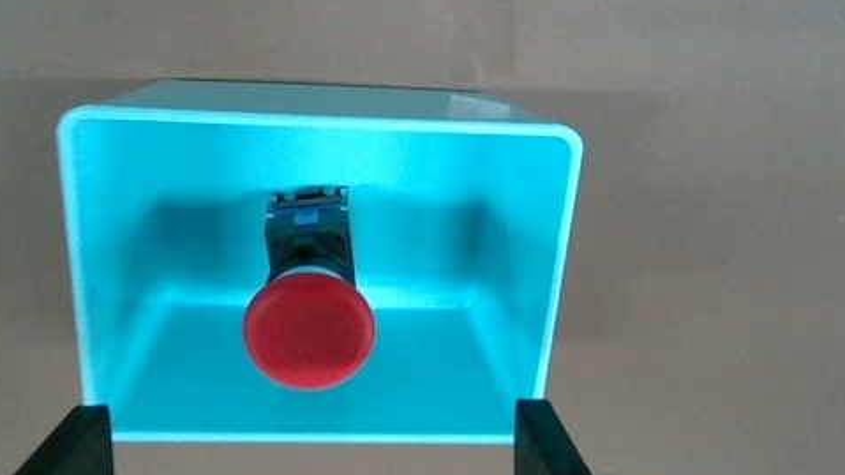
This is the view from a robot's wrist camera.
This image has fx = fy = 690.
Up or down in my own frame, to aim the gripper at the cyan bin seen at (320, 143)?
up

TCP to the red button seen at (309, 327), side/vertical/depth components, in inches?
left: 0.2; up: 0.5; forward: 1.2

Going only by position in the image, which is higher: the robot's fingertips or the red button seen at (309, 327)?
the red button seen at (309, 327)

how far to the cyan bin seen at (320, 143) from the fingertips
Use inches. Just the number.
4.6

